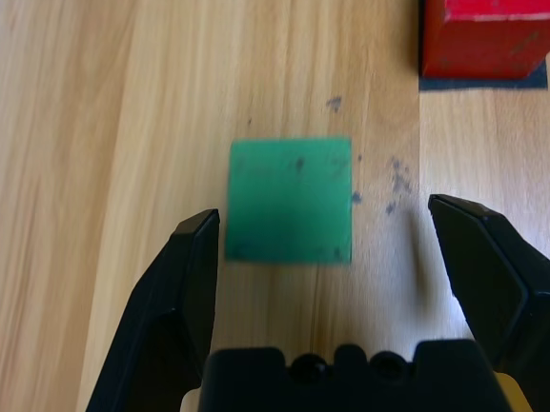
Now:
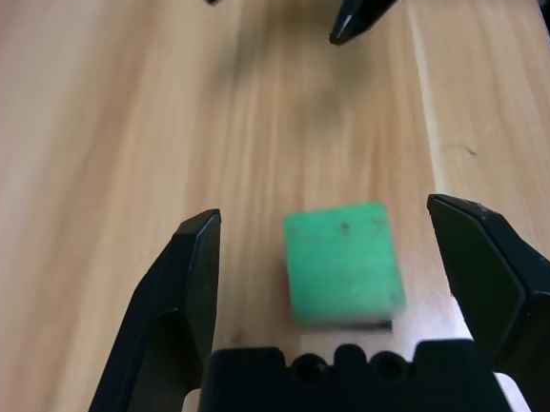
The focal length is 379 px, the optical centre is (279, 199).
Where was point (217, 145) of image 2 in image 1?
out of view
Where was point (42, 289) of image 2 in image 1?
[94, 57]
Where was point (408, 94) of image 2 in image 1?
out of view
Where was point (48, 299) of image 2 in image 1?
[102, 67]
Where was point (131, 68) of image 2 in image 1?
out of view
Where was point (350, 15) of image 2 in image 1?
out of view
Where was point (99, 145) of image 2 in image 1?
out of view
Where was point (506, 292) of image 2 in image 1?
on the gripper
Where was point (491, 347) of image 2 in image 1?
on the gripper
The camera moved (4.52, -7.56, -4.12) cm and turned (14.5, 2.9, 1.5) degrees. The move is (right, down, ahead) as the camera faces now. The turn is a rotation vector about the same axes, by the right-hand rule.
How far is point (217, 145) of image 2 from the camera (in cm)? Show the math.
Same point in image 1: out of view, so can't triangulate
Estimated depth ≈ 26.1 cm
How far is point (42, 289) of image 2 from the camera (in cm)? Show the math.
Same point in image 1: (94, 57)
Lens distortion: small
Corrected for the turn = (94, 57) rotated by (-14.5, -2.9, -1.5) degrees = (79, 162)
Disparity in y = 162 - 289 = -127 px
Pixels from centre = 162 - 199 = -37 px
Depth = (focal length * move down - pixels from centre * move ahead) / disparity = (379 * (-7.56) - (-37) * (-4.12)) / (-127) = (-2865.24 - 152.44) / (-127) = -3017.68 / (-127) = 23.8 cm
